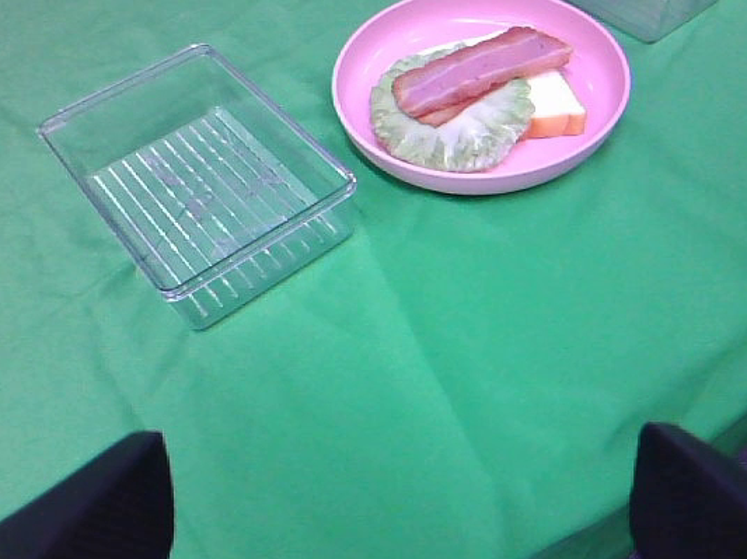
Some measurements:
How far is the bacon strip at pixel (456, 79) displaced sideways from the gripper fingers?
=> right by 1.8 in
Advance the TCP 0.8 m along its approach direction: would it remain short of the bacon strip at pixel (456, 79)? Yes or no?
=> no
